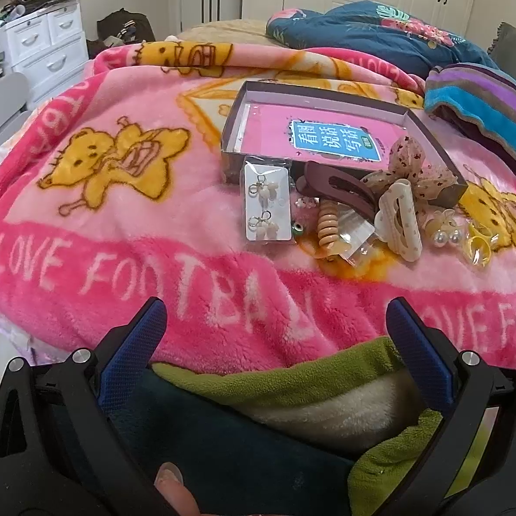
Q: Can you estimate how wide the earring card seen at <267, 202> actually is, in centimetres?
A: Something like 4.0 cm.
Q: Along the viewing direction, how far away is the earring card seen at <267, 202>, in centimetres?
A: About 22.2 cm from the camera.
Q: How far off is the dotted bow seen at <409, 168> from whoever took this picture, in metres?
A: That's 0.227 m.
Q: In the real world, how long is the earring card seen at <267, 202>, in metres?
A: About 0.066 m.
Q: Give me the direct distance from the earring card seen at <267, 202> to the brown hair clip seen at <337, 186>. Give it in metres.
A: Roughly 0.068 m.
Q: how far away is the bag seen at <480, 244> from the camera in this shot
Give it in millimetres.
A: Depth: 243 mm.
